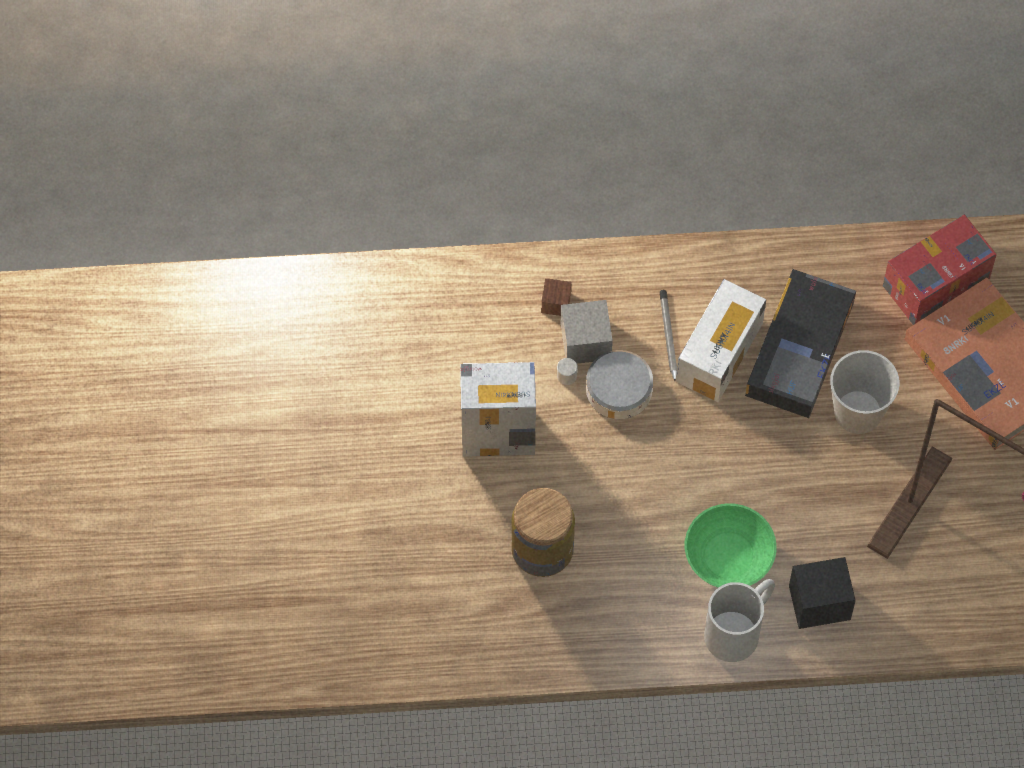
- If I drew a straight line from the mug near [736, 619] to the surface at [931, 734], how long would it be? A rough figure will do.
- Estimated: 0.8 meters.
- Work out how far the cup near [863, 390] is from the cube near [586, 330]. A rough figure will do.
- ~0.4 meters
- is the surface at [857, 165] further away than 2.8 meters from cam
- yes
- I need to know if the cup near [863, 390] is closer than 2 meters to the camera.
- no
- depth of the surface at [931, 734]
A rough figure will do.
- The surface at [931, 734] sits about 5.2 meters away.
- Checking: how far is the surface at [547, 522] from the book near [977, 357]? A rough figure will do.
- 0.6 meters
